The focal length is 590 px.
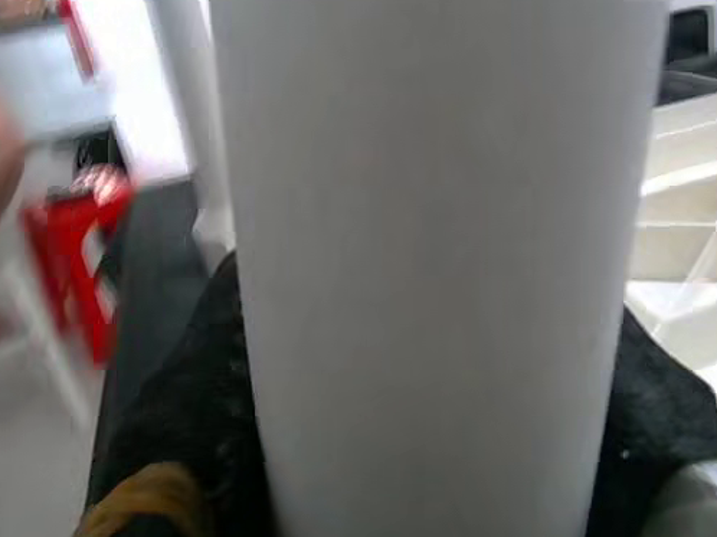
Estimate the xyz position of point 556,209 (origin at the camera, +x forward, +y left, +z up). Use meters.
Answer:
(0.053, -0.018, 0.005)

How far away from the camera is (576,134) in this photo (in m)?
0.051

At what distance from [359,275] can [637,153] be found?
30mm

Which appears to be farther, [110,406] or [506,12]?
[110,406]

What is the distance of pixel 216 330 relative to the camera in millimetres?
66

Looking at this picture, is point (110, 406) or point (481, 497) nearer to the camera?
point (481, 497)

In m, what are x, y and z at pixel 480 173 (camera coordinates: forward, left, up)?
(0.050, -0.010, 0.008)

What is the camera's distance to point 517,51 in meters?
0.046

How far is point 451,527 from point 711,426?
29 mm

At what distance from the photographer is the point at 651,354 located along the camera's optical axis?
0.067 meters

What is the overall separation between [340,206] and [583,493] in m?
0.037

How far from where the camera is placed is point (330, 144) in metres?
0.050

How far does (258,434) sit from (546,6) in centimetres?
4.7

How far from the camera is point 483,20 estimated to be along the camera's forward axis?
1.76 inches

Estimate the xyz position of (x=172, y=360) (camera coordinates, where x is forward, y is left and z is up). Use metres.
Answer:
(0.065, 0.021, -0.010)

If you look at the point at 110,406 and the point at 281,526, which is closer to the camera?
the point at 281,526

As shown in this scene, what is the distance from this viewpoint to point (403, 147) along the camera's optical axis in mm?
49

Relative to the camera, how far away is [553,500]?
5.5 centimetres

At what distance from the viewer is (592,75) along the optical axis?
0.049 metres

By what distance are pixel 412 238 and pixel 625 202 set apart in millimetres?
22

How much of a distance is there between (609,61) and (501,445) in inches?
1.36
